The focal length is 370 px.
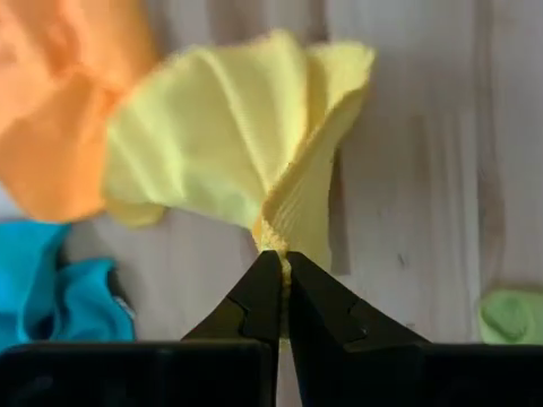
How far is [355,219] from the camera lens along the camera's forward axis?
281mm

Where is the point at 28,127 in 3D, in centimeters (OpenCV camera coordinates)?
(-21.1, -6.7, 30.7)

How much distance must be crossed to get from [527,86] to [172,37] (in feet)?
0.831

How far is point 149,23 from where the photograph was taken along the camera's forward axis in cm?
28.8

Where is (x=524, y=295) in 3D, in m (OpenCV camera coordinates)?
(0.177, 0.065, 0.263)

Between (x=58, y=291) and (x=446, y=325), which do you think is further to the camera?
(x=58, y=291)

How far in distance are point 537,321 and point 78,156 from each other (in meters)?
0.378

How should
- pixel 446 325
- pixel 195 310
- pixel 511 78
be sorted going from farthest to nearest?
pixel 195 310, pixel 446 325, pixel 511 78

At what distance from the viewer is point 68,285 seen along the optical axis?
34.1cm

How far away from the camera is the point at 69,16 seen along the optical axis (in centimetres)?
28.4

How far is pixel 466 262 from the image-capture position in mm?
268

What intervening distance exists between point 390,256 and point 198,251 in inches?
6.25

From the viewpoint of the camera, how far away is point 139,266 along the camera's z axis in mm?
337

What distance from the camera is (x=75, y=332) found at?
0.332 meters

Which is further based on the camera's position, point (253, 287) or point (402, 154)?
point (402, 154)

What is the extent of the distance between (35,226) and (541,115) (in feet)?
1.384

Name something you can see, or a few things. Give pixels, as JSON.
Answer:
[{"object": "yellow towel", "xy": [231, 148]}]

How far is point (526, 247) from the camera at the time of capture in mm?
257
